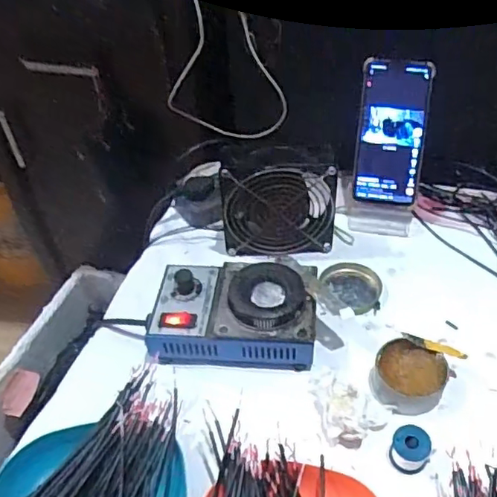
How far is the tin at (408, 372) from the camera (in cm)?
50.0
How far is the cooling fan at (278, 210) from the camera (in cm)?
60.2
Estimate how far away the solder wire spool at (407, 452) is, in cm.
45.1
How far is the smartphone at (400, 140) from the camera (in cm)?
64.7
